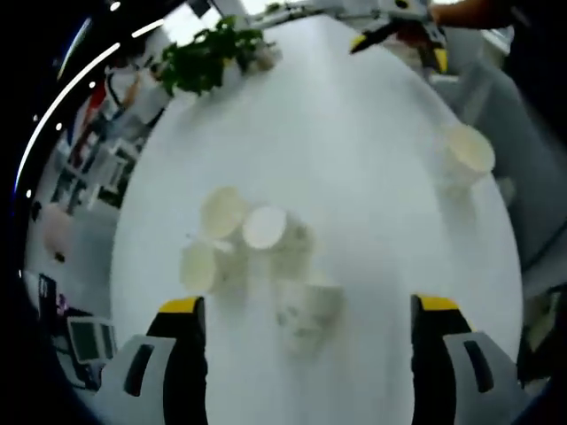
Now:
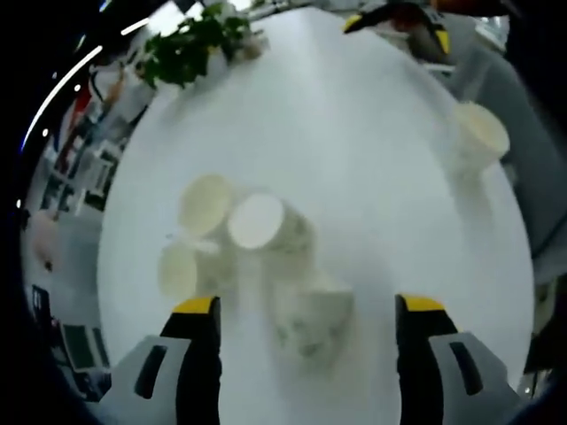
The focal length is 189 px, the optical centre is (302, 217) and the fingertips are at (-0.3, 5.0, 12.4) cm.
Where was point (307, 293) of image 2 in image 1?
[302, 288]
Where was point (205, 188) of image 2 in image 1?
[223, 198]
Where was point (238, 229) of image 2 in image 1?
[250, 233]
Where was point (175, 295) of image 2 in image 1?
[194, 287]
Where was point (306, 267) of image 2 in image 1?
[303, 266]
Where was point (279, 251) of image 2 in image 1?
[282, 252]
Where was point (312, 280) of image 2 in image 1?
[308, 276]
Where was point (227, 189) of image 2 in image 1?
[242, 200]
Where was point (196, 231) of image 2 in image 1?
[215, 233]
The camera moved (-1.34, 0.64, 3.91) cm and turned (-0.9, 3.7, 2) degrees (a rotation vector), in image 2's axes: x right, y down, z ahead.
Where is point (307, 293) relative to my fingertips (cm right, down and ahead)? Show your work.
Same point in image 1: (302, 288)
Lens distortion: small
With the camera's turn undone = (302, 288) rotated by (0.9, -3.7, -2) degrees = (292, 285)
Disparity in x = 292 − 307 = -15 px
Pixels from centre = 292 − 302 = -10 px
Depth = (focal length × move right − pixels from centre × move ahead) / disparity = (189 × (-1.34) − (-10) × 3.91) / (-15) = (-253.26 − (-39.1)) / (-15) = -214.16 / (-15) = 14.3 cm
Right of the camera ≈ 0.4 cm
Down from the camera ≈ 6.1 cm
From the fingertips = (right, down, depth) − fingertips = (0.4, 6.1, 14.3) − (-0.3, 5.0, 12.4) = (0.7, 1.1, 1.9) cm
Between the fingers? no
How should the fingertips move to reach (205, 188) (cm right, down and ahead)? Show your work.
Same point in image 1: (223, 198)
Lens distortion: small
With the camera's turn undone = (223, 198) rotated by (0.9, -3.7, -2) degrees = (207, 197)
Disparity in y = 197 − 188 = 9 px, too small to triangulate
Depth by eye ≈ 17.4 cm
Right of the camera ≈ -9.9 cm
Down from the camera ≈ -3.0 cm
From the fingertips = (right, down, depth) − fingertips = (-9.9, -3.0, 17.4) − (-0.3, 5.0, 12.4) = (-9.6, -8.0, 5.0) cm
Between the fingers? no
